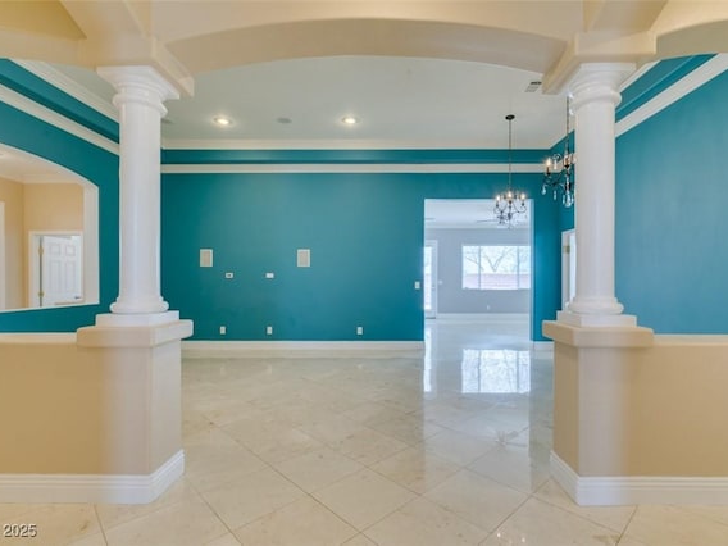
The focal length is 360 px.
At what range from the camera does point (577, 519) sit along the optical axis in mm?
1806

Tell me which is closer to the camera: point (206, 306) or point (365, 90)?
point (365, 90)

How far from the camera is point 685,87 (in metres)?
3.11

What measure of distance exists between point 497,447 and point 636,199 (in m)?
3.11

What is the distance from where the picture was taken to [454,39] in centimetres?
201

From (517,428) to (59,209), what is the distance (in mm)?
7270

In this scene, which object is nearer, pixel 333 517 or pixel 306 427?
pixel 333 517

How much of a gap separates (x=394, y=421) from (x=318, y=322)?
3.08 m

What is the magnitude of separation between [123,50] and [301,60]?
1771 millimetres

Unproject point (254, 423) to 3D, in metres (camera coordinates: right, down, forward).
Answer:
(-0.95, 1.31, 3.12)

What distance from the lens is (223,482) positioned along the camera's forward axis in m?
2.21

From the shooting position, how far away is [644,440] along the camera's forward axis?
193 centimetres

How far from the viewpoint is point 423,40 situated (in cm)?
204

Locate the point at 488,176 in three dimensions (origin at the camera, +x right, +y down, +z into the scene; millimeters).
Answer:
(2109, -1628, 5920)

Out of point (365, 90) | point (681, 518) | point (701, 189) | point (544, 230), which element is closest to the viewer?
point (681, 518)

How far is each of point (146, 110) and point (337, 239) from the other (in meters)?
3.96

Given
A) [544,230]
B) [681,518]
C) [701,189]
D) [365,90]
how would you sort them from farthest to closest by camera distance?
[544,230], [365,90], [701,189], [681,518]

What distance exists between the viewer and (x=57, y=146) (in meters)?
4.13

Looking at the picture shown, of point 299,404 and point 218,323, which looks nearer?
point 299,404

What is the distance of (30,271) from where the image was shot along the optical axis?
5773mm

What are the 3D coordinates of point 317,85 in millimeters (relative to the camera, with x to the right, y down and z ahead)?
(-500, -2025, 3849)

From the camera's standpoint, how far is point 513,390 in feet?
12.9

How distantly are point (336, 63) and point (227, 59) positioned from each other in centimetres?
152
